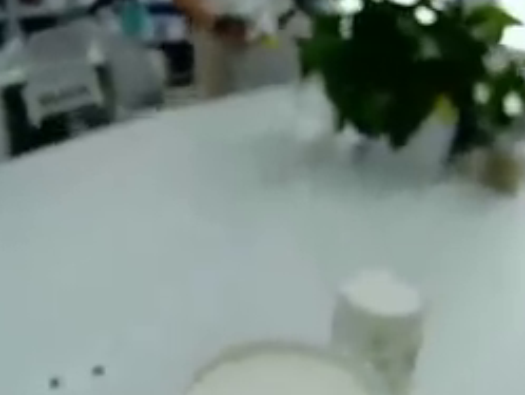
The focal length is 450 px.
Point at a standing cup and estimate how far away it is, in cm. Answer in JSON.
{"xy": [378, 326], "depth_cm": 24.8}
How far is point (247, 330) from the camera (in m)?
0.357
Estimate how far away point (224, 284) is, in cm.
41.3
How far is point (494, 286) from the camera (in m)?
0.410
